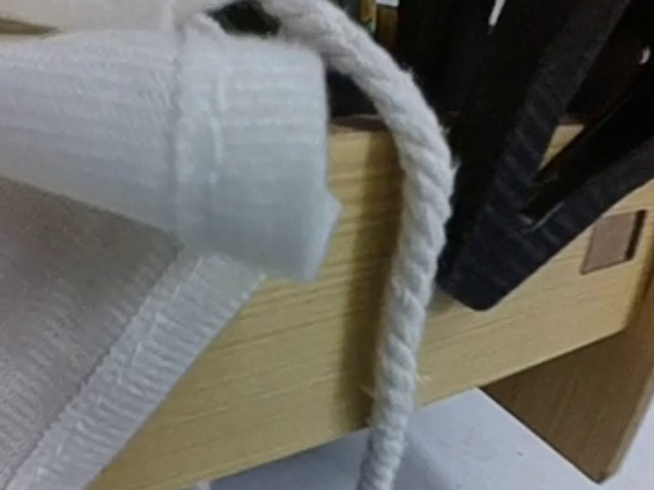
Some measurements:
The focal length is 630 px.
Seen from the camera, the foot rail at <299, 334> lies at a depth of 8.6 centimetres.
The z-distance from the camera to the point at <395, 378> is 9.2 centimetres.
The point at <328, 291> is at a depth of 8.6 centimetres.
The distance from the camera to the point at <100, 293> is 6.4 centimetres.
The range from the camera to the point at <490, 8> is 9.6 centimetres.
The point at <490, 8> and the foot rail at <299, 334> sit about 6.0 centimetres from each other.
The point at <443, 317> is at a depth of 10.4 centimetres.
